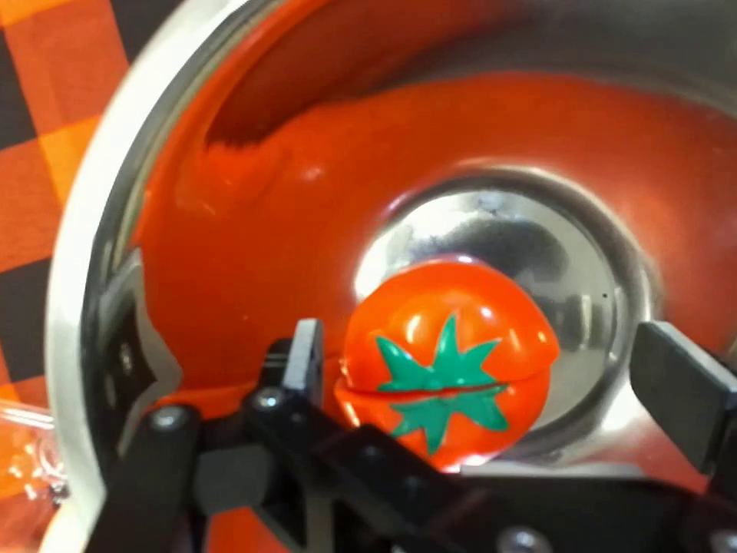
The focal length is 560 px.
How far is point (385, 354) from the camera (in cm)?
14.4
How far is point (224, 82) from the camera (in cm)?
12.3
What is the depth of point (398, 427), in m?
0.141
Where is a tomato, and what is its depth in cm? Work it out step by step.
Position in the image: (451, 348)
Opposite edges: (353, 312), (542, 407)
Size in pixels = √((542 - 353)² + (407 - 312)²) = 212 px
Real size ≈ 5.5 cm
Depth = focal length × real size / size in pixels = 560 × 5.5 / 212 = 14.5 cm
